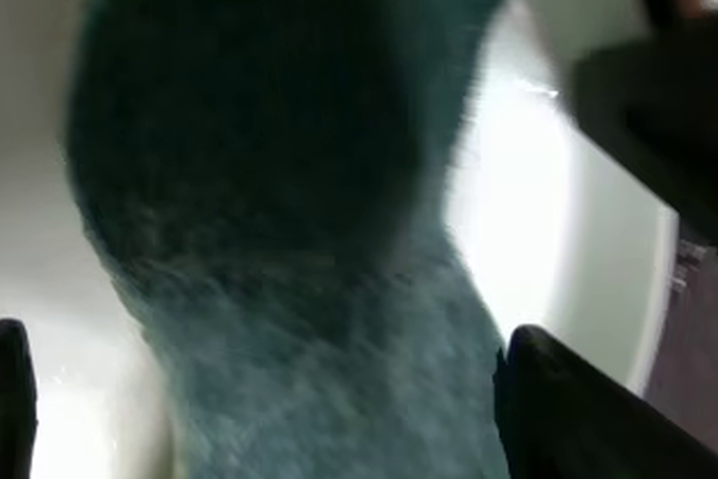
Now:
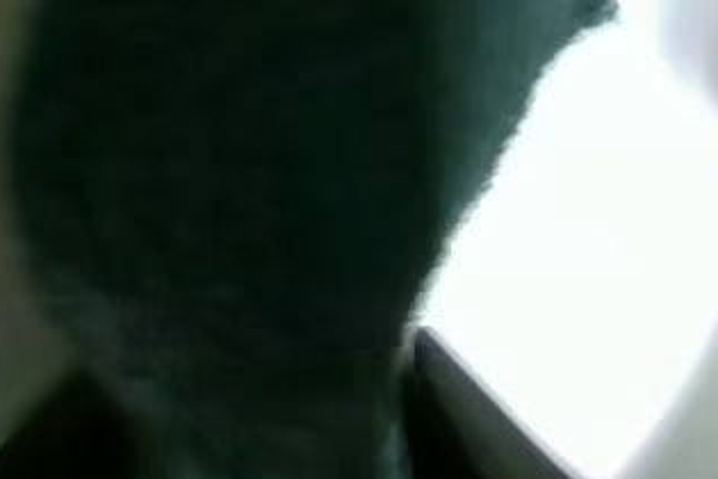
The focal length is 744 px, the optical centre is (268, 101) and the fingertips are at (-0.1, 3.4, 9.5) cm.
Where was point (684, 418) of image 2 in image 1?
[569, 297]
